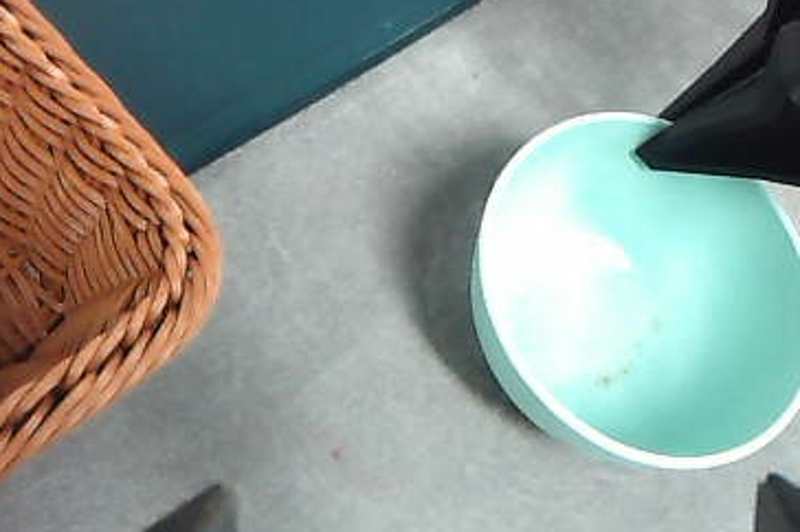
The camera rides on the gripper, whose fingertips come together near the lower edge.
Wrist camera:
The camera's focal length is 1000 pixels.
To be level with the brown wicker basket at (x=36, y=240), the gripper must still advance 0.17 meters.
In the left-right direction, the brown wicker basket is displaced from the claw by 0.14 meters to the left.
